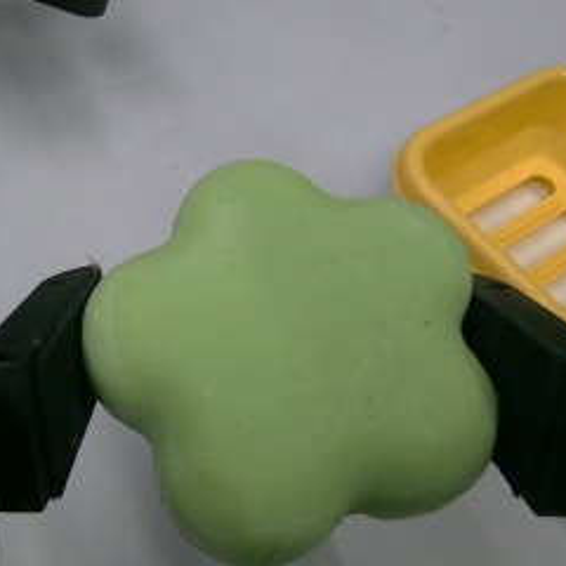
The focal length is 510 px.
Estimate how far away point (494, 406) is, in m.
0.075
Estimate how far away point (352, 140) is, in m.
0.211
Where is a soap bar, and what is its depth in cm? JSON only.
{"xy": [279, 359], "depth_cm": 7.1}
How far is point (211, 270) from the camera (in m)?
0.076
